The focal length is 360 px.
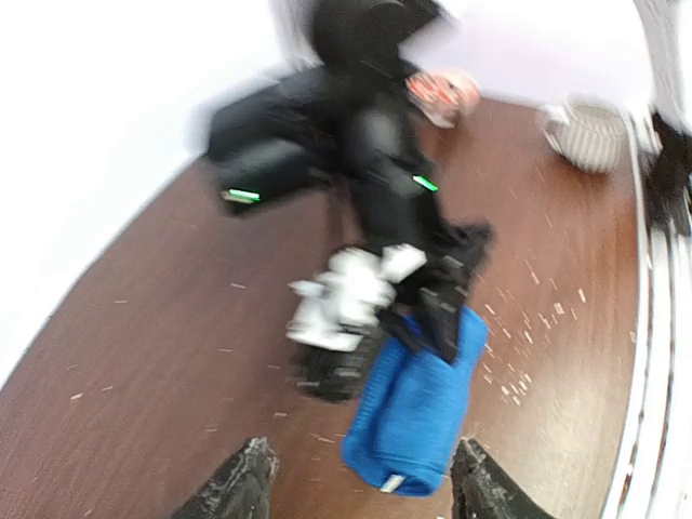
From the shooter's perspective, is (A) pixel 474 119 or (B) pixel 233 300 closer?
(B) pixel 233 300

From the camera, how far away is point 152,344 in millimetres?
361

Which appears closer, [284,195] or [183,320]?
[284,195]

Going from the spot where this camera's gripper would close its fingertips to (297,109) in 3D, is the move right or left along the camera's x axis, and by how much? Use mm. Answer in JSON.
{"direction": "left", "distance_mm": 31}

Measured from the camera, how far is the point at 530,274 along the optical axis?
344mm

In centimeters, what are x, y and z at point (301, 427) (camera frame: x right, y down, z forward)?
(-4.6, 13.4, 28.8)

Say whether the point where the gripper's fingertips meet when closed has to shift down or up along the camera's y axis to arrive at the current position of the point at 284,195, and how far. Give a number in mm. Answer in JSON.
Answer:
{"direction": "up", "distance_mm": 96}

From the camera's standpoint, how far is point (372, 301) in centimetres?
19.3

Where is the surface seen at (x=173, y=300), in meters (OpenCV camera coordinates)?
(-0.216, 0.035, 0.396)

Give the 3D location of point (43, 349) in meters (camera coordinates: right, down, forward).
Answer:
(-0.446, 0.113, 0.381)

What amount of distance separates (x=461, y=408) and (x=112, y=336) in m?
0.40

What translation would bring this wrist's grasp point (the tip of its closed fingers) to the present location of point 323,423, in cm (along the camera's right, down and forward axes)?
(-2.7, 7.5, 19.4)

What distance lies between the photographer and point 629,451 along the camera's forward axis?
8.65 inches

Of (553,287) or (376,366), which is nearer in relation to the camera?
(376,366)

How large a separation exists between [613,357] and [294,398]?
29.7cm

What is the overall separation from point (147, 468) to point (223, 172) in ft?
0.95

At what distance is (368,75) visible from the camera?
154mm

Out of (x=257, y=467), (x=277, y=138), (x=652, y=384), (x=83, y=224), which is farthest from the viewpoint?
(x=83, y=224)

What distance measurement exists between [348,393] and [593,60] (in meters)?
0.68

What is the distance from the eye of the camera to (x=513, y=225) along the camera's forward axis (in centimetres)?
38.7

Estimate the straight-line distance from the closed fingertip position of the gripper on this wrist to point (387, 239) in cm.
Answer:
13.7

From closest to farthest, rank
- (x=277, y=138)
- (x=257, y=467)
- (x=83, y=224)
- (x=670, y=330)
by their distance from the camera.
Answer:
(x=257, y=467), (x=277, y=138), (x=670, y=330), (x=83, y=224)

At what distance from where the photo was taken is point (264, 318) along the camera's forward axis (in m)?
0.36

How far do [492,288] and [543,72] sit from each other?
48.3 cm

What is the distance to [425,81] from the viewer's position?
1.515 feet

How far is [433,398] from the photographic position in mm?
234

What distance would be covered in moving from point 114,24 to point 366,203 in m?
0.55
